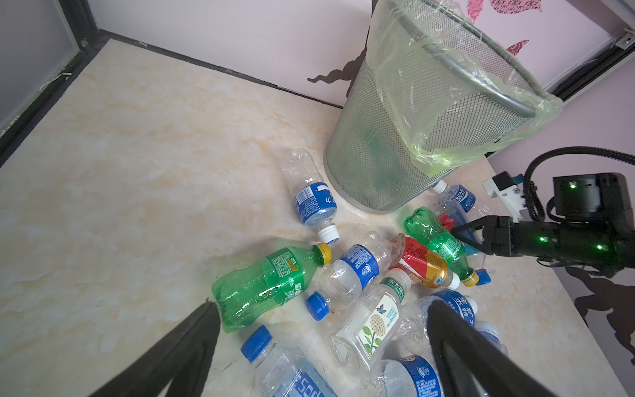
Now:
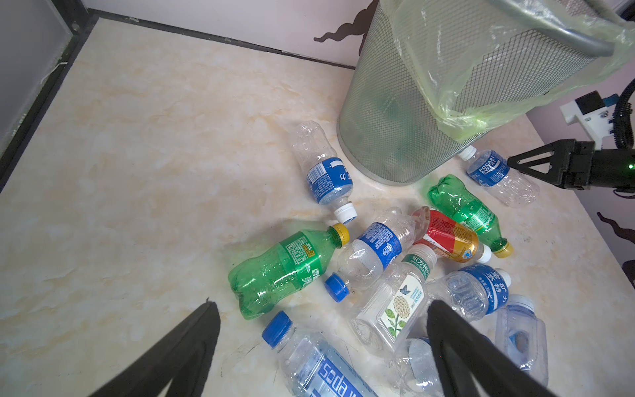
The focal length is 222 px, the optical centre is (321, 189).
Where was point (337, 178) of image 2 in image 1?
[323, 200]
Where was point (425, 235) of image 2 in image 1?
[400, 260]
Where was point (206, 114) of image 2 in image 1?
[203, 134]
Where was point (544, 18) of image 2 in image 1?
[487, 85]
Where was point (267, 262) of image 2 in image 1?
[251, 275]
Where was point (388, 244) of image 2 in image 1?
[367, 265]
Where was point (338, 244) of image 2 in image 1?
[321, 263]
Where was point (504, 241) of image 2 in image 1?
[471, 271]
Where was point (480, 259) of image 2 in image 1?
[450, 286]
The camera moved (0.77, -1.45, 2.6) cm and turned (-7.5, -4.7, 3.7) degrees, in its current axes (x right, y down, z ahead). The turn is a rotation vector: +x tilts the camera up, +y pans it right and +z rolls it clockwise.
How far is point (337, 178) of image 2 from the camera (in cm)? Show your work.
Same point in image 1: (323, 200)
Lens distortion: small
Without the rotation = (323, 200) rotated by (7.5, 4.7, -3.7) degrees = (341, 170)
Disparity in y = 170 - 178 = -8 px, too small to triangulate
Depth by eye: about 32.3 cm
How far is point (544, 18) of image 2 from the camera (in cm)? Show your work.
Same point in image 1: (487, 85)
Lens distortion: small, but non-square pixels can throw off triangulation
Depth by eye: about 16.4 cm
